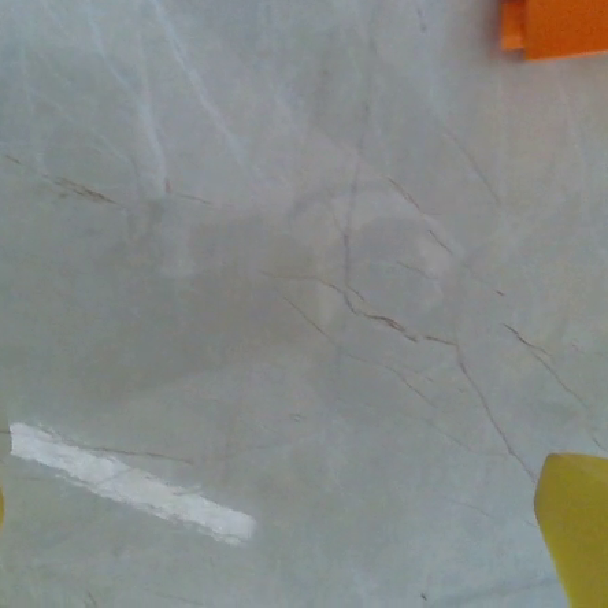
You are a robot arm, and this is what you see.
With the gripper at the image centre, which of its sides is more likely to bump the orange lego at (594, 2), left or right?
right
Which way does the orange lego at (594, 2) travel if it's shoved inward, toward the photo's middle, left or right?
left
